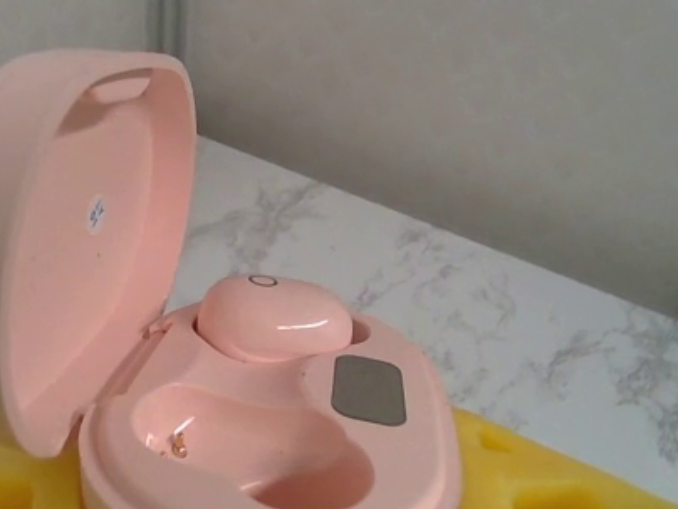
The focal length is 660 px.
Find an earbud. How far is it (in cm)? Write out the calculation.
Location: (260, 320)
Edge pixels: (197, 319), (351, 319)
Apparent size = 351 − 197 = 154 px
Physical size ≈ 2.2 cm
Distance = focal length × physical size / apparent size = 660 × 2.2 / 154 = 9.4 cm
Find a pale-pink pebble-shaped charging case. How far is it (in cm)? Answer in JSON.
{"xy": [328, 482], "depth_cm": 6.6}
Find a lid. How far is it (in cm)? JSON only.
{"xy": [52, 232], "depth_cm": 6.7}
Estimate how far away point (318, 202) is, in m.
0.702
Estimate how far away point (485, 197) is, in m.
0.724
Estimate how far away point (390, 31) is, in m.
0.683
